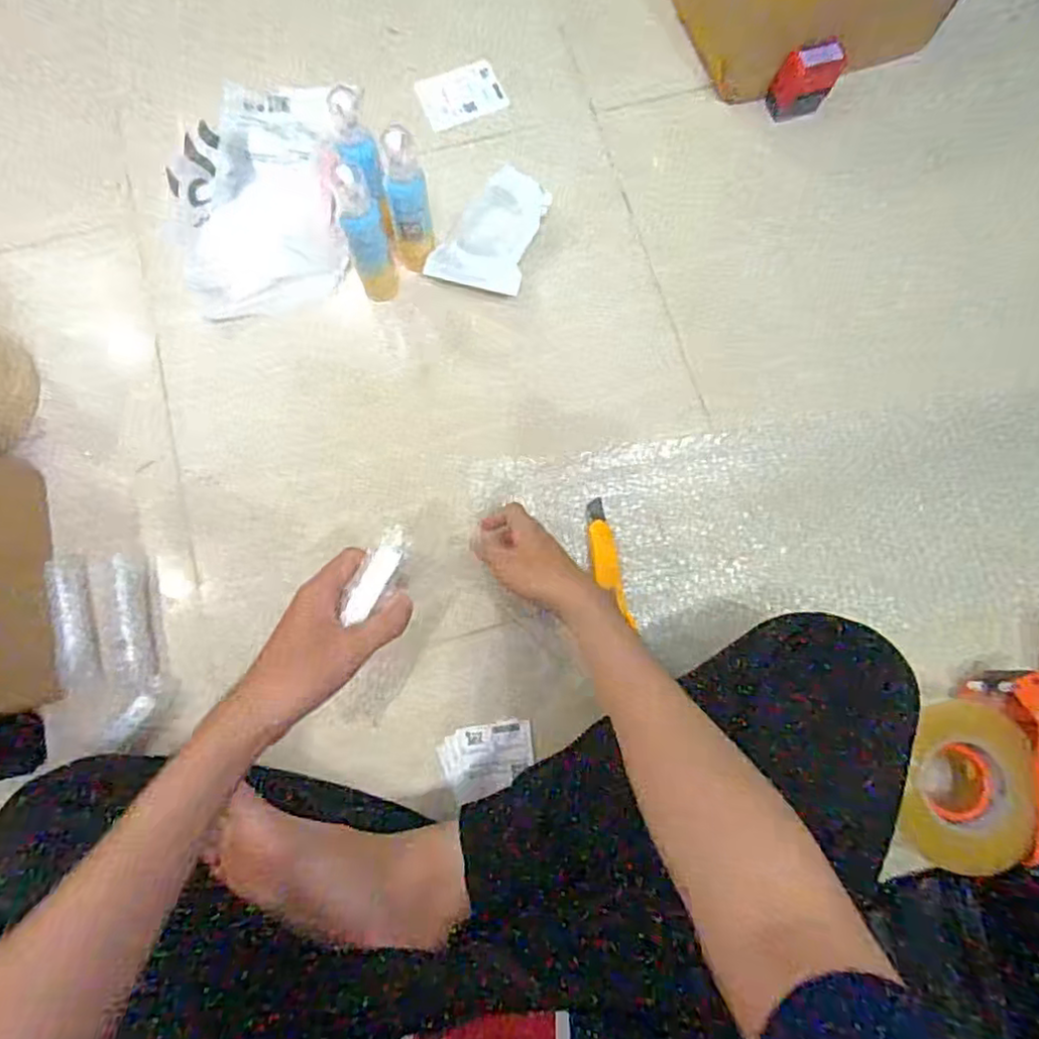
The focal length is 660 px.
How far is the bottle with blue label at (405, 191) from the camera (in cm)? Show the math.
Edge pixels: (396, 126), (419, 273)
True size ~ 15.9 cm
Size in pixels = sqrt((419 - 396)**2 + (273 - 126)**2) = 149 px
Distance from the camera = focal length * true size / size in pixels = 660 * 15.9 / 149 = 70.4 cm
